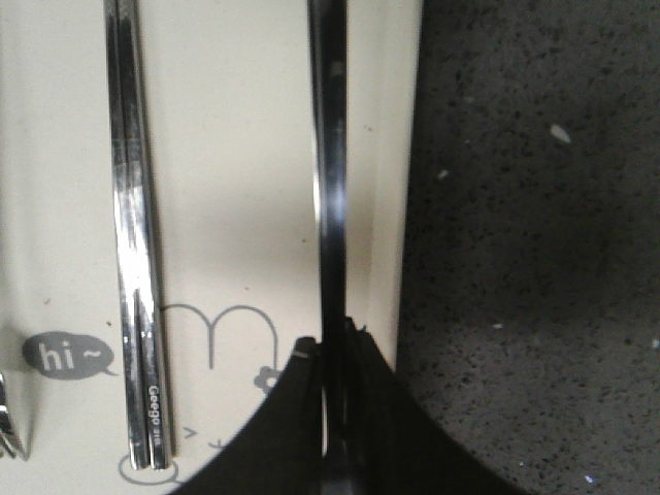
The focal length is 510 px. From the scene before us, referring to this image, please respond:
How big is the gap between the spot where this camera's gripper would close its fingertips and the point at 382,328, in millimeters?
52

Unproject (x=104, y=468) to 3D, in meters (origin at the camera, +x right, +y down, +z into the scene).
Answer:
(-0.082, 0.086, 0.189)

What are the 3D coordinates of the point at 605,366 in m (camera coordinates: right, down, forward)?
(0.095, 0.045, 0.175)

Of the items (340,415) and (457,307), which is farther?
(457,307)

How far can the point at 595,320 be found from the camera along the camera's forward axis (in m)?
0.17

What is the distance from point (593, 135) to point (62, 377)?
0.644 feet

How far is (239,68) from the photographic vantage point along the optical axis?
6.23 inches

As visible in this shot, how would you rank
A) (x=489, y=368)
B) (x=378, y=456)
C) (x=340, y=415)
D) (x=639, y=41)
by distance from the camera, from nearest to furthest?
(x=378, y=456), (x=340, y=415), (x=639, y=41), (x=489, y=368)

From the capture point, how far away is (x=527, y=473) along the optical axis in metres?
0.18

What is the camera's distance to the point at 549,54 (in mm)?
156

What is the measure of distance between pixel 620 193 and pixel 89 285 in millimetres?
178

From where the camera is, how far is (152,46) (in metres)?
0.16

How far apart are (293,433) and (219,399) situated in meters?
0.12

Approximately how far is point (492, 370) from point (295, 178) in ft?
0.31

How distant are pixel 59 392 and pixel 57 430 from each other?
0.051 ft

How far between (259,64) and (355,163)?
1.68 inches

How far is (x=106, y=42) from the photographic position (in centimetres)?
15.7

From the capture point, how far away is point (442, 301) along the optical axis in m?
0.17

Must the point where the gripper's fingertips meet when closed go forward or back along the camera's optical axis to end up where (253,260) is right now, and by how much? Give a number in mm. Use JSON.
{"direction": "forward", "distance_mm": 54}

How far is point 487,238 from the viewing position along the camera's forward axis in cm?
16.8

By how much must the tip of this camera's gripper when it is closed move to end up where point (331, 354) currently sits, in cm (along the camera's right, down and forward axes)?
(-0.2, -0.8, -1.3)

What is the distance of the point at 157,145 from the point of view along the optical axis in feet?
0.54

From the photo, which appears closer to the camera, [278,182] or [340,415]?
[340,415]

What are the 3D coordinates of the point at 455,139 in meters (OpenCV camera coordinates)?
(0.041, -0.030, 0.162)

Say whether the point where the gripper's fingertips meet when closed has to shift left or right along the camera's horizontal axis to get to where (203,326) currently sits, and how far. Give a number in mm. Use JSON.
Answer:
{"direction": "left", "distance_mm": 46}

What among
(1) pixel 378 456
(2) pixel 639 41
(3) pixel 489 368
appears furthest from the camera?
(3) pixel 489 368

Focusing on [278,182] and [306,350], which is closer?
[306,350]
